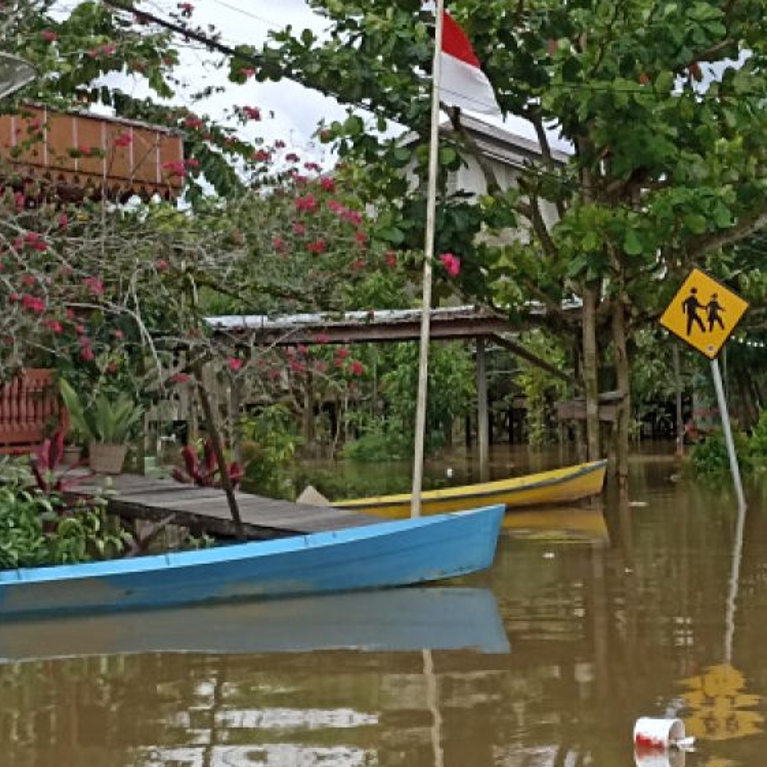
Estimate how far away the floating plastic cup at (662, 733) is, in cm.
668.4
